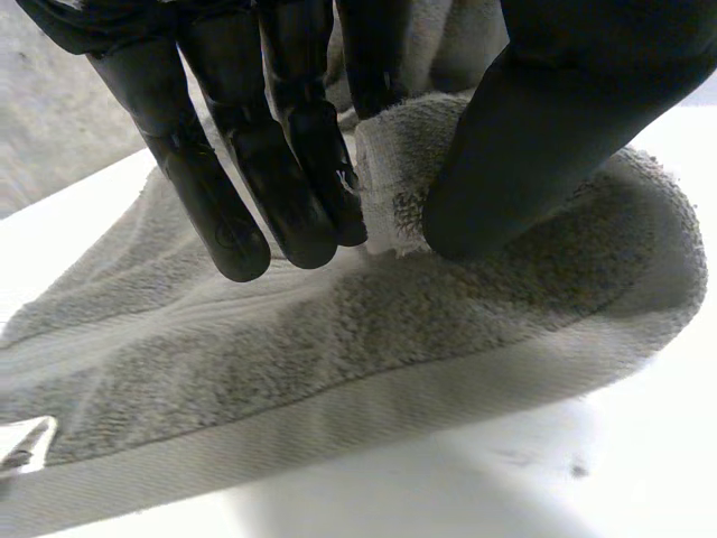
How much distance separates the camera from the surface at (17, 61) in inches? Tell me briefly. 20.7 inches from the camera.
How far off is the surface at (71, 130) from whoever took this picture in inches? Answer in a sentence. The depth is 22.7 inches.
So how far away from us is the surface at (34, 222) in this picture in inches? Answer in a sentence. I'd say 18.2 inches.
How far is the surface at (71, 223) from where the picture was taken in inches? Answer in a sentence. The depth is 15.9 inches.
